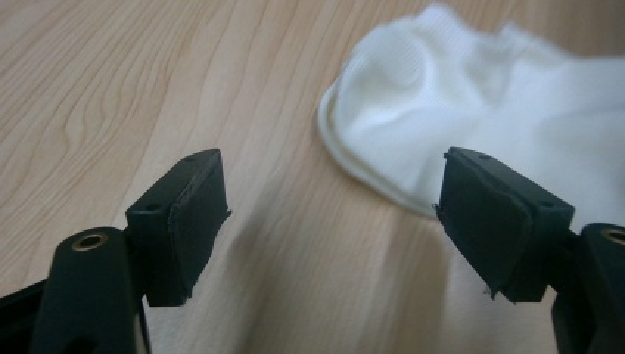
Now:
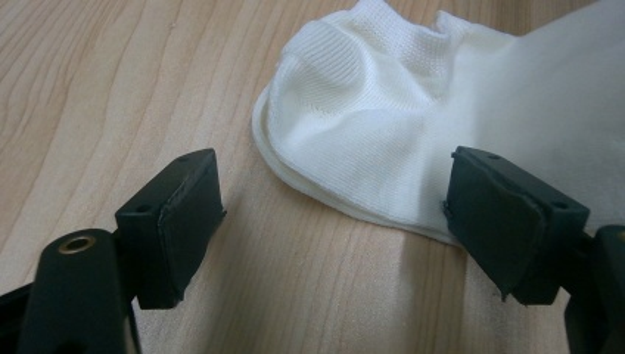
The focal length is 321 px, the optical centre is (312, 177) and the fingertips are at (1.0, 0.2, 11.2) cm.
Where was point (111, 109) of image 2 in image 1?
[203, 101]
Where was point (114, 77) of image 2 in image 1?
[206, 73]
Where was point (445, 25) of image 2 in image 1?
[508, 37]
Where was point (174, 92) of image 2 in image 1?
[258, 89]
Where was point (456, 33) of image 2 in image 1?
[516, 45]
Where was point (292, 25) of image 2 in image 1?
[366, 30]
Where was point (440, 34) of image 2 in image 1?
[499, 45]
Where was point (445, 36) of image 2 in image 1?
[505, 47]
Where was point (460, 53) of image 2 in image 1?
[517, 65]
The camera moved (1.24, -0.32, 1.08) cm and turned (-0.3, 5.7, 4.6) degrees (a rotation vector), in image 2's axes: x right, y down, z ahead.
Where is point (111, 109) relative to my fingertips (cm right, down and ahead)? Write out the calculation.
Same point in image 1: (203, 101)
Lens distortion: small
With the camera's turn undone = (203, 101) rotated by (0.3, -5.7, -4.6) degrees = (160, 107)
Shift in x = 160 − 111 = 49 px
Pixels from centre = 160 − 312 = -152 px
Depth = (focal length × move right − pixels from centre × move ahead) ÷ shift = (321 × 1.24 − (-152) × 1.08) ÷ 49 = (398.04 − (-164.16)) ÷ 49 = 562.2 ÷ 49 = 11.5 cm
Right of the camera = (x − centre x) × depth ÷ focal length = (111 − 312) × 11.5 ÷ 321 = -7.2 cm
Down from the camera = (y − centre y) × depth ÷ focal length = (109 − 177) × 11.5 ÷ 321 = -2.4 cm
Offset = (right, down, depth) − fingertips = (-7.2, -2.4, 11.5) − (1.0, 0.2, 11.2) = (-8.2, -2.6, 0.3) cm
Would the fingertips close on that exact spot? no
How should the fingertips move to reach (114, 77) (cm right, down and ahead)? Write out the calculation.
Same point in image 1: (206, 73)
Lens distortion: small
With the camera's turn undone = (206, 73) rotated by (0.3, -5.7, -4.6) degrees = (160, 77)
Shift in x = 160 − 114 = 46 px
Pixels from centre = 160 − 312 = -152 px
Depth = (focal length × move right − pixels from centre × move ahead) ÷ shift = (321 × 1.24 − (-152) × 1.08) ÷ 46 = (398.04 − (-164.16)) ÷ 46 = 562.2 ÷ 46 = 12.2 cm
Right of the camera = (x − centre x) × depth ÷ focal length = (114 − 312) × 12.2 ÷ 321 = -7.5 cm
Down from the camera = (y − centre y) × depth ÷ focal length = (77 − 177) × 12.2 ÷ 321 = -3.8 cm
Offset = (right, down, depth) − fingertips = (-7.5, -3.8, 12.2) − (1.0, 0.2, 11.2) = (-8.5, -4.0, 1.0) cm
Would the fingertips close on that exact spot? no
